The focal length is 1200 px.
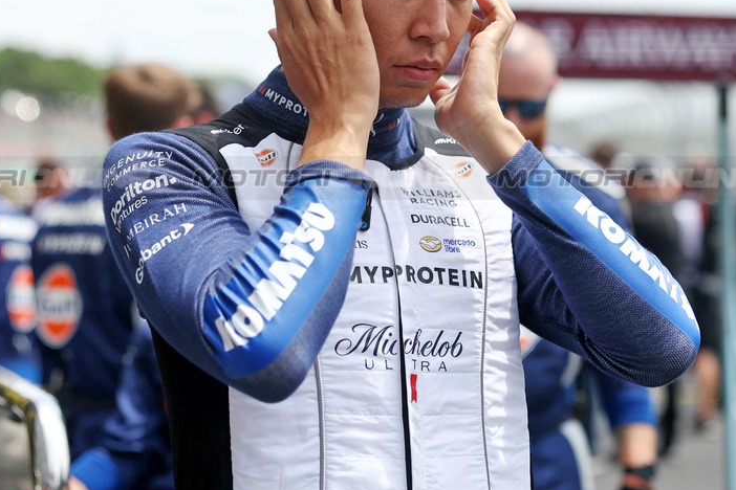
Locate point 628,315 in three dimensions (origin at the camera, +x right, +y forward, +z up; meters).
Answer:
(0.33, 1.50, -0.09)

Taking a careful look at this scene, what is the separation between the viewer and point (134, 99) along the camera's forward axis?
372cm

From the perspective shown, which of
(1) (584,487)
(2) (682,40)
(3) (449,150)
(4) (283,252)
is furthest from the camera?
(2) (682,40)

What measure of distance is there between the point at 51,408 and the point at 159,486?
2.33 ft

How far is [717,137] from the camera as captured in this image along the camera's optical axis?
13.6ft

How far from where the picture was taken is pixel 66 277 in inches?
166

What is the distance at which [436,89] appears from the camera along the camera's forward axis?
1660mm

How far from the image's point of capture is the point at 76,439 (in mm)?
4116

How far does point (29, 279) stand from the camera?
568cm

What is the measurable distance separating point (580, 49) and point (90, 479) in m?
2.04

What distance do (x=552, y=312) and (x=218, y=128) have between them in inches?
20.2

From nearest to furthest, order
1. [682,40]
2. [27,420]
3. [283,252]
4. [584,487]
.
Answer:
[283,252]
[27,420]
[584,487]
[682,40]

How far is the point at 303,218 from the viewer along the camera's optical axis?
1376 mm

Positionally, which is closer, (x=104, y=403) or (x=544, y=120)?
(x=544, y=120)

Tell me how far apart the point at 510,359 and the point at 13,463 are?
4.60 ft

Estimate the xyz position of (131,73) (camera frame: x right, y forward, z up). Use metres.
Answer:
(-0.73, 3.78, 0.53)

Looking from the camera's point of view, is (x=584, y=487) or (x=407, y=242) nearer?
(x=407, y=242)

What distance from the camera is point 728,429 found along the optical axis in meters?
4.08

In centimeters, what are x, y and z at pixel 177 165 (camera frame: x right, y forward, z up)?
(-23, 151, 10)

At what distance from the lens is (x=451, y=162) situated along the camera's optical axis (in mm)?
1706

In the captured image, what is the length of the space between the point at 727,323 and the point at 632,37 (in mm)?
1076

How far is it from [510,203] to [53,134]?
44867 millimetres

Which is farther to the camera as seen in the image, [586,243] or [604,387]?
[604,387]
